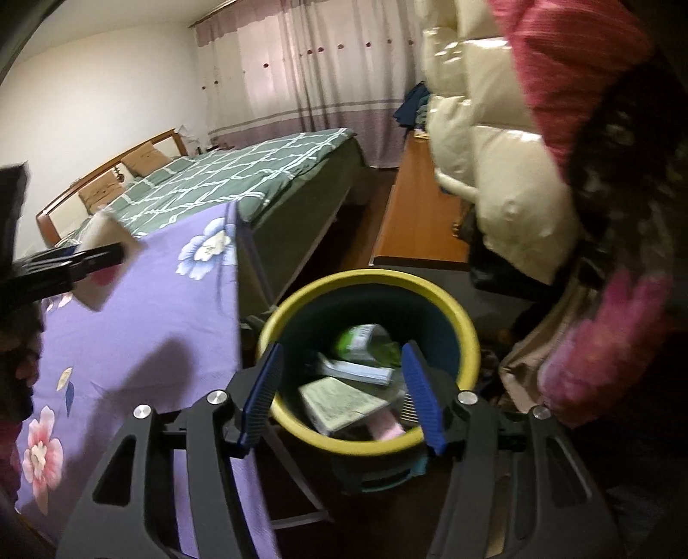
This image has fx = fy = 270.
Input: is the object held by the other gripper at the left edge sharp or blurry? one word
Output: Blurry
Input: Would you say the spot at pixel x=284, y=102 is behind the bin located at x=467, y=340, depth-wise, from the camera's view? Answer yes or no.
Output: yes
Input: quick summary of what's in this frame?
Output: A bedroom seen from a gripper camera, with open jaws over a container of rubbish, a bed behind, a flowered cloth on the left and hanging clothes on the right.
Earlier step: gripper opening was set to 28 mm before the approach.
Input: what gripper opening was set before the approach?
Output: 28 mm
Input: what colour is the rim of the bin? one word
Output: Yellow
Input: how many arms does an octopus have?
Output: An octopus has eight arms.
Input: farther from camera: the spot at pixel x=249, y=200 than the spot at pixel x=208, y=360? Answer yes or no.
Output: yes
